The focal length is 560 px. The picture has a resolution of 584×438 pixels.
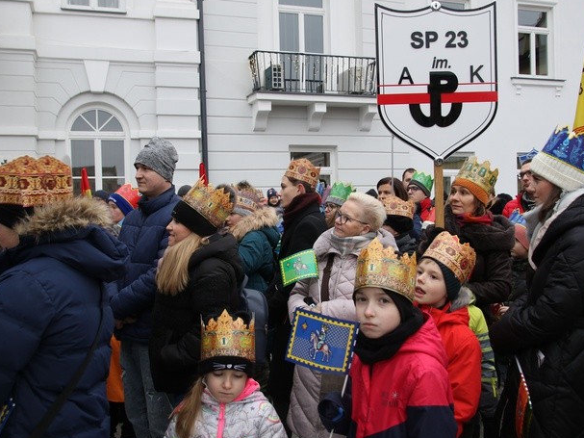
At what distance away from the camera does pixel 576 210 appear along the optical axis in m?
2.70

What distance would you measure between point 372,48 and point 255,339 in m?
10.3

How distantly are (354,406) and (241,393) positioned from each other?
22.8 inches

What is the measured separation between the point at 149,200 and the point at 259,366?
1.31 m

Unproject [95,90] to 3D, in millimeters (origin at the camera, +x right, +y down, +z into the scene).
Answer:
(-3628, -2383, 10345)

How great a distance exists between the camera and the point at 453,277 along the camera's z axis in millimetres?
2861

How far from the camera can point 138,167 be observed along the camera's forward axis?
151 inches

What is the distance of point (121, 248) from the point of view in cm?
241

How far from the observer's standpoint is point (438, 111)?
139 inches

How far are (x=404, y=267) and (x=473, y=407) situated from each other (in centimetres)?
77

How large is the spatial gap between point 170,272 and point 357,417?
122cm

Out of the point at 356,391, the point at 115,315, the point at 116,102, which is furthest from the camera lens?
the point at 116,102

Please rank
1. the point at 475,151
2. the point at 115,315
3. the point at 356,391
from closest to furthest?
the point at 356,391, the point at 115,315, the point at 475,151

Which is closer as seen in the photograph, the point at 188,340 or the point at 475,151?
the point at 188,340

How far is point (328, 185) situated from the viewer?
1205cm

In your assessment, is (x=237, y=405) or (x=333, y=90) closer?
(x=237, y=405)

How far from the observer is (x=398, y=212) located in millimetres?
4522

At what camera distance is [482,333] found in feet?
9.77

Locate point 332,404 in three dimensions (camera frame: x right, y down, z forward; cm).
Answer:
(18, 82, 248)

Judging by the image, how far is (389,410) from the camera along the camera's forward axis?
227 centimetres

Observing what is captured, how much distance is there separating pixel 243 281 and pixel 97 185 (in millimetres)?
8023

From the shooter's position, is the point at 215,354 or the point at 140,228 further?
the point at 140,228

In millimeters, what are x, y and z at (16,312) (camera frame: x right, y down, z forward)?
(-955, 324, 1942)
